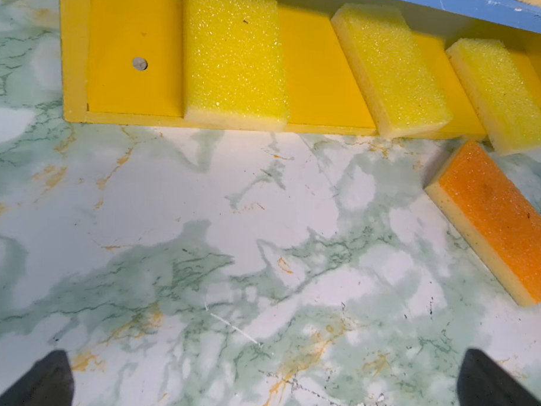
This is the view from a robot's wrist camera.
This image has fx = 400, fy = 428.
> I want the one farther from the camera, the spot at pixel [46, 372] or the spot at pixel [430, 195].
spot at pixel [430, 195]
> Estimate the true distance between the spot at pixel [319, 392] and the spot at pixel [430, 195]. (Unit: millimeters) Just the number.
177
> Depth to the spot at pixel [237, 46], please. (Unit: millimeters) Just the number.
263
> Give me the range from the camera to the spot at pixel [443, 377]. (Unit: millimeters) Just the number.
292
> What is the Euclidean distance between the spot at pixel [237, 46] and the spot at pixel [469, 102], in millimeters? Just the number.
257
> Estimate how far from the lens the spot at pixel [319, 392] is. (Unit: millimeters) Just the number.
251
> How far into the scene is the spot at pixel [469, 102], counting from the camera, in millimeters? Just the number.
395
